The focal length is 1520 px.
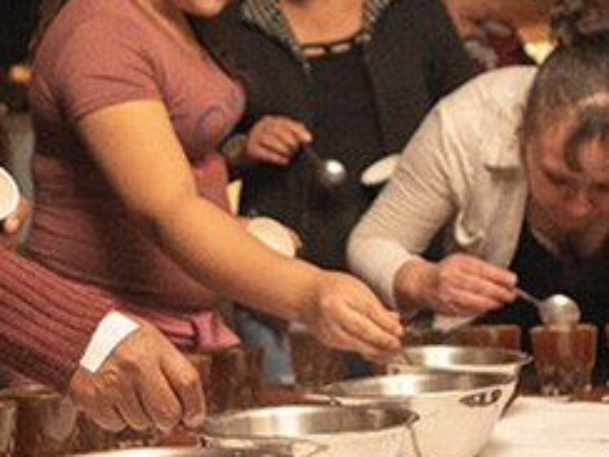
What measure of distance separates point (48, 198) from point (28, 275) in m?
0.96

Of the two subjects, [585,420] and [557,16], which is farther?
[557,16]

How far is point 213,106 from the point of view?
2591mm

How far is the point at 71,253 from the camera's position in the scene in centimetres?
247

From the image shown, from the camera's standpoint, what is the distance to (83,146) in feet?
7.95

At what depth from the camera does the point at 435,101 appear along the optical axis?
3678mm

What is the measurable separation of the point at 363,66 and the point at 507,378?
171 centimetres

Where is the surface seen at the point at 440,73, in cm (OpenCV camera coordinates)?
(32, -37, 368)

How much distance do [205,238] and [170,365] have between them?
751 millimetres

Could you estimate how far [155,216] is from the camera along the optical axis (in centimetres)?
227

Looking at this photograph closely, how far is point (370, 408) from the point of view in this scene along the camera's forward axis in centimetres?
157

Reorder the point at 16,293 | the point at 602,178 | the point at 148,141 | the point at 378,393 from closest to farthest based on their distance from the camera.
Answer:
1. the point at 16,293
2. the point at 378,393
3. the point at 148,141
4. the point at 602,178

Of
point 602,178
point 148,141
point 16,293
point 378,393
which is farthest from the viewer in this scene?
point 602,178

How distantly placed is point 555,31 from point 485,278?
74 cm

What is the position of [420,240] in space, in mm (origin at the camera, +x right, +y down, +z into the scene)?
(240, 25, 3249)

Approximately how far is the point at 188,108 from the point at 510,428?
78 centimetres

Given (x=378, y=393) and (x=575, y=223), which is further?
(x=575, y=223)

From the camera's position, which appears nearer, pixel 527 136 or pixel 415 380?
pixel 415 380

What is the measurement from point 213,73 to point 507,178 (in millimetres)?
762

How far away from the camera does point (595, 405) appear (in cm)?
239

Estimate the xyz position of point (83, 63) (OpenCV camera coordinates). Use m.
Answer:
(-0.35, -0.26, 2.38)

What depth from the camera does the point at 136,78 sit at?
238cm

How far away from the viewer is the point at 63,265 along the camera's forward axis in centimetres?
248
